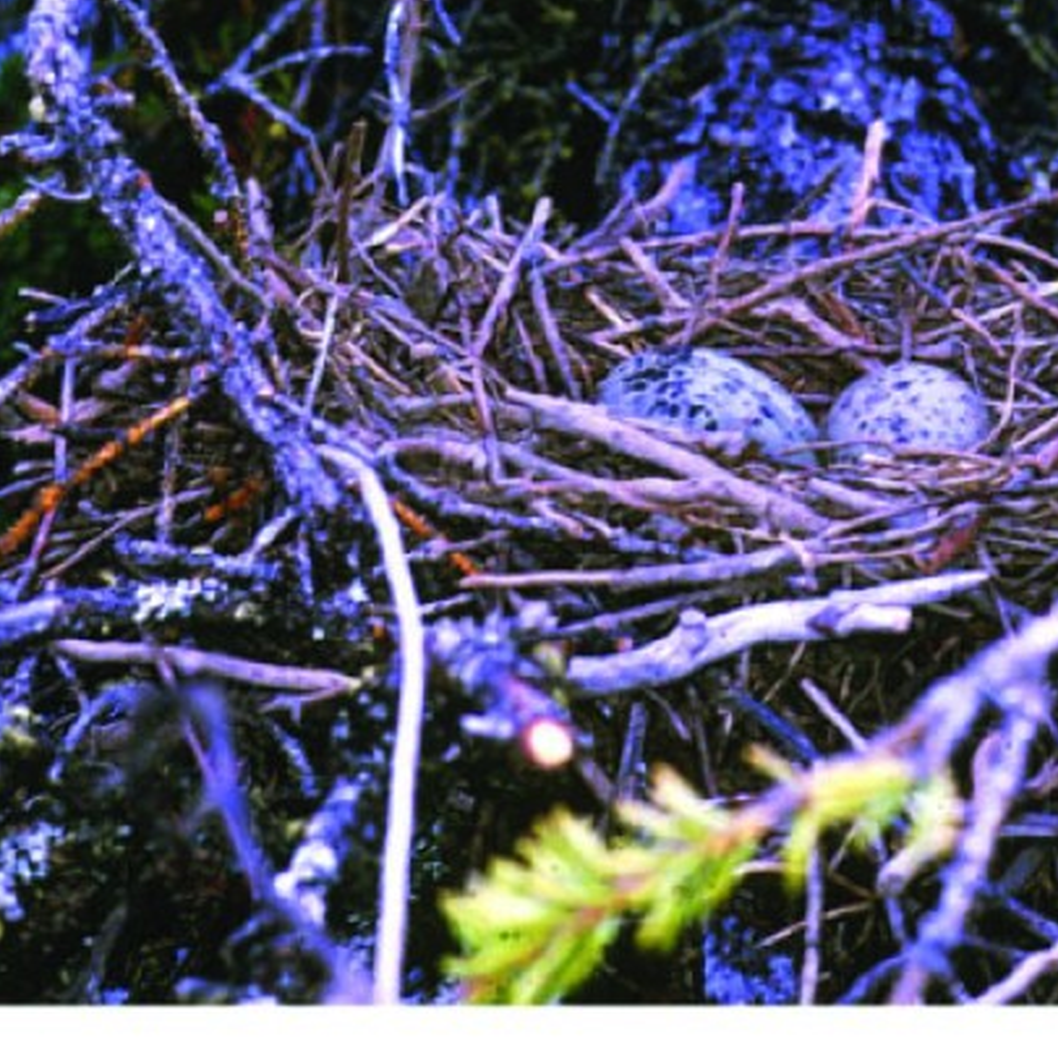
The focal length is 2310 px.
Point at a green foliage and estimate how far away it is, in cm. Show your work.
Location: (664, 868)
Edges: (461, 946), (941, 785)
Span in the image = √((941 − 461)² + (946 − 785)²) = 506 px
Actual span ≈ 7.5 cm
Distance = focal length × actual span / span in the image = 2310 × 7.5 / 506 = 34.2 cm
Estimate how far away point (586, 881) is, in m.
0.344
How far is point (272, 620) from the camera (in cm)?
46.9
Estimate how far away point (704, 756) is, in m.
0.469
